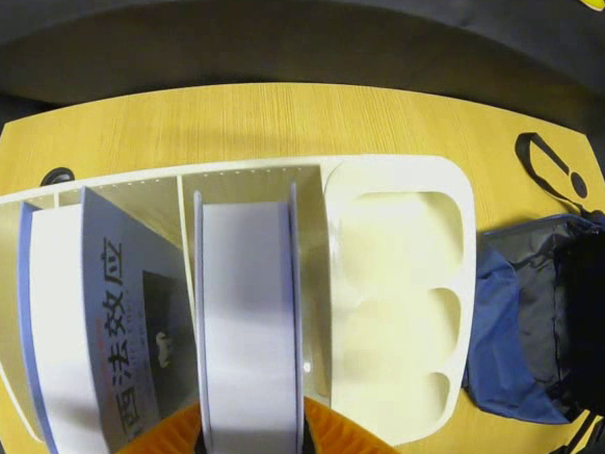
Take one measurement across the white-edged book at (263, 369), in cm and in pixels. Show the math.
True span ~ 3.7 cm
Opposite edges: (200, 373), (302, 368)
Apparent span = sqrt((302 - 200)**2 + (373 - 368)**2) = 102 px
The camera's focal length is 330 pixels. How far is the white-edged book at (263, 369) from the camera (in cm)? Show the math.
Distance from the camera = focal length * true span / apparent span = 330 * 3.7 / 102 = 12.0 cm
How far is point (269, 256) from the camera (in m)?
0.120
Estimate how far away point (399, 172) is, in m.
0.170
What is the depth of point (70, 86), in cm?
34.7
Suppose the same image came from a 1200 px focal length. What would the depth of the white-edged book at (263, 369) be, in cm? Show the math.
Distance from the camera = focal length * true span / apparent span = 1200 * 3.7 / 102 = 43.5 cm
